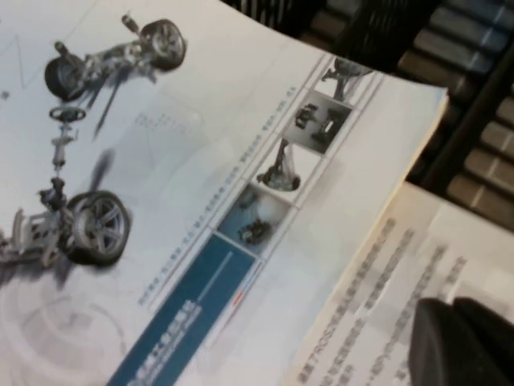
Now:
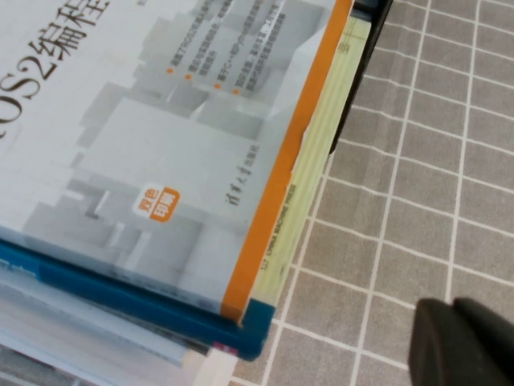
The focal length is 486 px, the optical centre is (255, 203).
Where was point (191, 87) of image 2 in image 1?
out of view
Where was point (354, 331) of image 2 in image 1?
out of view
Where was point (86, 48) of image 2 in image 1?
[209, 343]
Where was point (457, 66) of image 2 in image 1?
out of view
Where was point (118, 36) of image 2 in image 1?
[245, 327]
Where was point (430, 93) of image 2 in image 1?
out of view
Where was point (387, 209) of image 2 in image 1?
out of view
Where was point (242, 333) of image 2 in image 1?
out of view
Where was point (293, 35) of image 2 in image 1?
hidden
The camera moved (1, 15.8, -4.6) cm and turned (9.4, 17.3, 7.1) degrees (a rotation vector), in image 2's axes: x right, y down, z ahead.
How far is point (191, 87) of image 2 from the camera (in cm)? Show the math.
Same point in image 1: out of view, so can't triangulate
Depth ≈ 21.0 cm
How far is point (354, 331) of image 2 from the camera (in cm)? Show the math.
Same point in image 1: out of view, so can't triangulate
Depth ≈ 30.0 cm
